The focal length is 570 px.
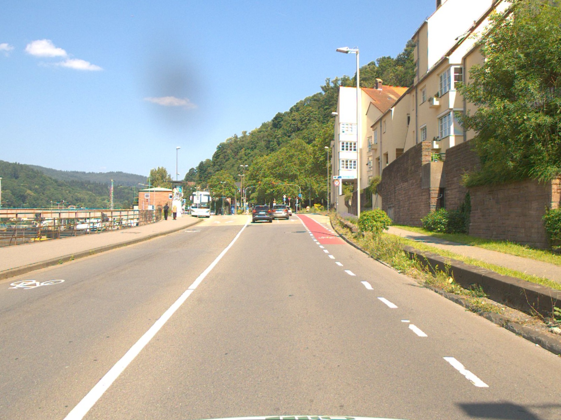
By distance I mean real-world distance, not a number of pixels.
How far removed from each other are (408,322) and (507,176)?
39.3ft

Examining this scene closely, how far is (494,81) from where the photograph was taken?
16.5m

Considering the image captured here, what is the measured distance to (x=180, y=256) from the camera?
58.9ft

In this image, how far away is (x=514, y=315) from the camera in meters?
7.78

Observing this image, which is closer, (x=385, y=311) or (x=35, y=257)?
(x=385, y=311)

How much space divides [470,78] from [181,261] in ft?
32.0

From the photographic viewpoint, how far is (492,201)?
19931 millimetres

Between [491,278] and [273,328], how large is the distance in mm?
4287

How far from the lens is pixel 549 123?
15056mm

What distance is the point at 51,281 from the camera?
12217mm

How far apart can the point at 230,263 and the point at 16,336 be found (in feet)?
28.4

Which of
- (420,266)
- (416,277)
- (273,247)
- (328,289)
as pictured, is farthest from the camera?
(273,247)

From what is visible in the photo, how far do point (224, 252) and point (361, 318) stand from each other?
38.1 feet

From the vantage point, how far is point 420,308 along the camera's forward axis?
8906 millimetres

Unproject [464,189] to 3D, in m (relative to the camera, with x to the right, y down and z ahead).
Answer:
(8.10, -0.86, 24.91)

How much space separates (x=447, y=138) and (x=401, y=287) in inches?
1043

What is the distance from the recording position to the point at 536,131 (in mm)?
16414

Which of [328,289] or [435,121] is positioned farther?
[435,121]

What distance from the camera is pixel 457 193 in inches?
1020

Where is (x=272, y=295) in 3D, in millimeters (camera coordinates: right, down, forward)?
(-134, 1441, 10019)

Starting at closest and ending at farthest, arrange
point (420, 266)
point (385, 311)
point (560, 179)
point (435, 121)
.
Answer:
point (385, 311) → point (420, 266) → point (560, 179) → point (435, 121)

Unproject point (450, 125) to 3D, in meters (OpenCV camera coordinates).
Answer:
(10.64, -5.08, 35.44)
